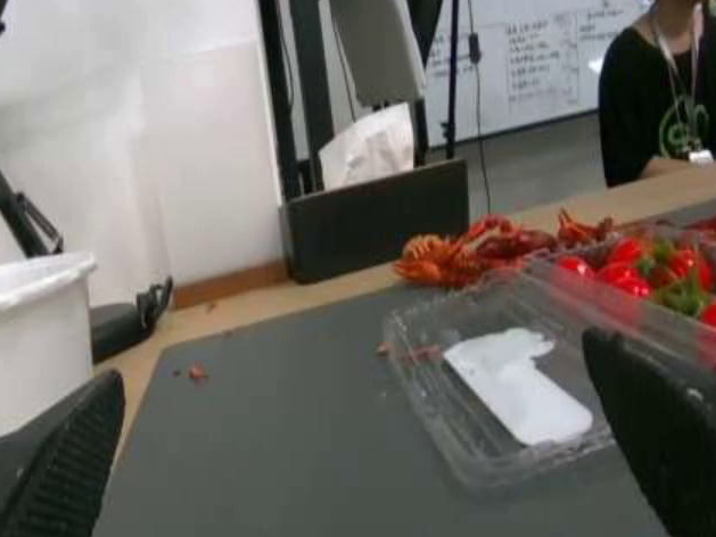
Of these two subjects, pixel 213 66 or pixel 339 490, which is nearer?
pixel 339 490

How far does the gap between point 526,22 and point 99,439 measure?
2.842 metres

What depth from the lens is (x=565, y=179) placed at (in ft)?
9.758

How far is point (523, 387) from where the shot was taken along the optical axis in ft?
0.947

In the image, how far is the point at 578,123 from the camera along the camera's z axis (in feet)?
9.596

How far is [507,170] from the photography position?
9.532ft

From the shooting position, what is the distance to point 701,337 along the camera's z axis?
25.7 cm

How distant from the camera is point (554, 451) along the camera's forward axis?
229 mm

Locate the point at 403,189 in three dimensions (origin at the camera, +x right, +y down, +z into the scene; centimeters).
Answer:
(5.4, -7.1, 69.4)

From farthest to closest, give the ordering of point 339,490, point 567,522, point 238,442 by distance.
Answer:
point 238,442 > point 339,490 > point 567,522

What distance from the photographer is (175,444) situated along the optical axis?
0.329m

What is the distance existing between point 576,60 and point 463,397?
9.009ft

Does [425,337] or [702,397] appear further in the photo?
[425,337]

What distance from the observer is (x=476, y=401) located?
289mm

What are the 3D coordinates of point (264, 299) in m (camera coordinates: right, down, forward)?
(-0.112, 0.029, 0.652)

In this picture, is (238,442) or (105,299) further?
(105,299)

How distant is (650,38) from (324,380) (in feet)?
6.502

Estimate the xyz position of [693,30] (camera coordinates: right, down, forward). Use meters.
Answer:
(1.090, -0.580, 1.955)

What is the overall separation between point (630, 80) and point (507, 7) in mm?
847

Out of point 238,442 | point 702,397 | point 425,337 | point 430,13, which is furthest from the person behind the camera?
point 430,13

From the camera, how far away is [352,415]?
12.63 inches

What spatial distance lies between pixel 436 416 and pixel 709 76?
6.915ft

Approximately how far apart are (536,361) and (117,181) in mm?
591
